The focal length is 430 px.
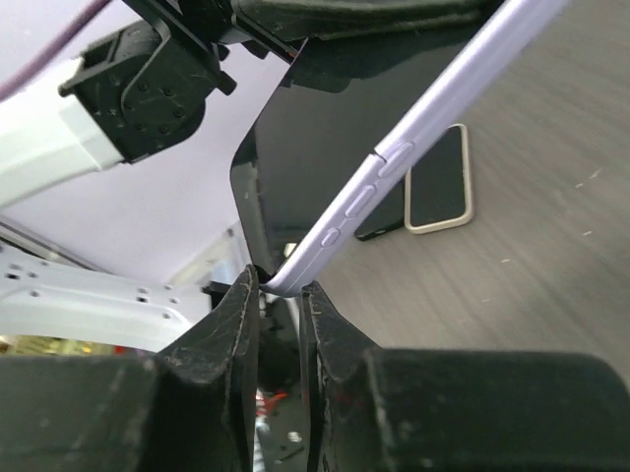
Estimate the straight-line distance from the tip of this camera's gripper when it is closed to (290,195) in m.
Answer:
0.036

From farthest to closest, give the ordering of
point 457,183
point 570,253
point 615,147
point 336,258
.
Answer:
point 336,258 > point 457,183 > point 615,147 > point 570,253

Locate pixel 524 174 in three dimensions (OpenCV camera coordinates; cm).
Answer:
(22.4, -6.6, 46.9)

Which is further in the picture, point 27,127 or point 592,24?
point 592,24

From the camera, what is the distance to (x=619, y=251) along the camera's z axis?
1.234ft

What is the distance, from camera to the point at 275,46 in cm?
15.4

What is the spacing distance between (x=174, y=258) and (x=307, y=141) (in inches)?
27.11

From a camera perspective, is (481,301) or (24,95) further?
(481,301)

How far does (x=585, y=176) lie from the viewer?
1.404 feet

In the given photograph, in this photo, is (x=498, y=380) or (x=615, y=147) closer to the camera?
(x=498, y=380)

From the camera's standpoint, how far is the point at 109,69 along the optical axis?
0.701ft

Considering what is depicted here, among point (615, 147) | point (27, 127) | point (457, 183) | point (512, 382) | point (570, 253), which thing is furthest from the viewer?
point (457, 183)

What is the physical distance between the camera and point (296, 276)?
0.130 m

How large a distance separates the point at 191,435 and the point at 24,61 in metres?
0.618

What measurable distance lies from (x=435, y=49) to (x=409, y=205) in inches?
17.05

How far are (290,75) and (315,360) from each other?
0.345 feet

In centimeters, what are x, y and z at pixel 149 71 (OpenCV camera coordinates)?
(-8.7, -8.6, 21.7)

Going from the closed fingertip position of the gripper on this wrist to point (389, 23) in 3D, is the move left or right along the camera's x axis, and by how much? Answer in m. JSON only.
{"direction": "right", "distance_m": 0.031}

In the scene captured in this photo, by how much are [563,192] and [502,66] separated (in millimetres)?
391

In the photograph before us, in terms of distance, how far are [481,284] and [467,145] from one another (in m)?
0.188

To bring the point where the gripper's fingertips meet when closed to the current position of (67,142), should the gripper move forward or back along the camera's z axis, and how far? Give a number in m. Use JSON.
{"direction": "forward", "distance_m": 0.090}

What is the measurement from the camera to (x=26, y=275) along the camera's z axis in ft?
1.097

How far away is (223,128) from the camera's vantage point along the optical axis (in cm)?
63.5

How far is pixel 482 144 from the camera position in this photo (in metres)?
0.524

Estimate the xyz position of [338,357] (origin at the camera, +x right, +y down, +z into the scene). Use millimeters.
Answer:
(4, 22, 78)

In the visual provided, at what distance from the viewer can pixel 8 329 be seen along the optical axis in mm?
325

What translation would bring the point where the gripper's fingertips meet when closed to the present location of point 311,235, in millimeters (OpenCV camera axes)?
(11, -18, -30)
